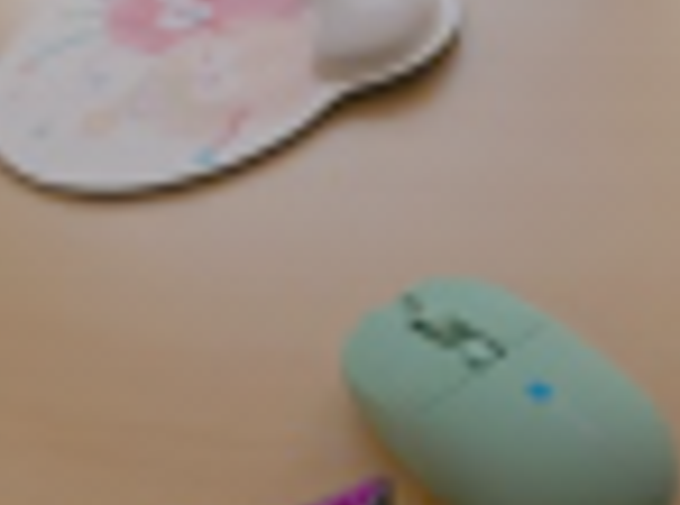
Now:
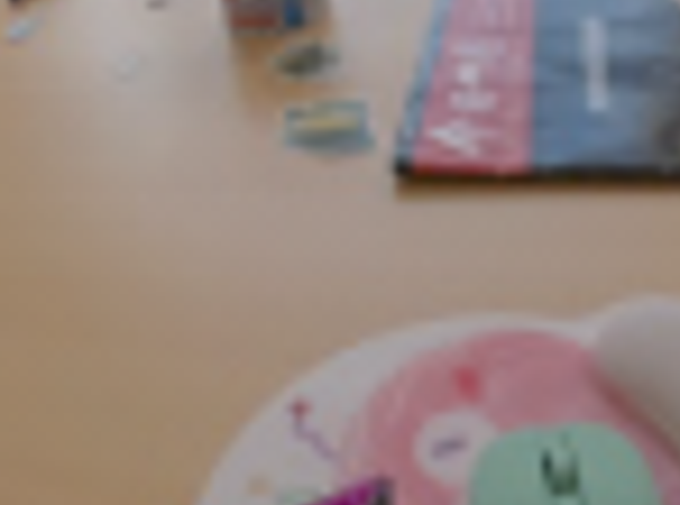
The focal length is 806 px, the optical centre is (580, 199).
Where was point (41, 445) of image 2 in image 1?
out of view
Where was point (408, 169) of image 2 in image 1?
out of view
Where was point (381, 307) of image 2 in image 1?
out of view
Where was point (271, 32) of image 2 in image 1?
out of view
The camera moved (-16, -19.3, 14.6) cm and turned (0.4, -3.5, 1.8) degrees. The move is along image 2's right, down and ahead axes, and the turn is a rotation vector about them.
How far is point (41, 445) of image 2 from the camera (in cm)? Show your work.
Same point in image 1: out of view, so can't triangulate
Depth ≈ 25.5 cm
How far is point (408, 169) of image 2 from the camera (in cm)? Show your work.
Same point in image 1: out of view, so can't triangulate
Depth ≈ 38.3 cm
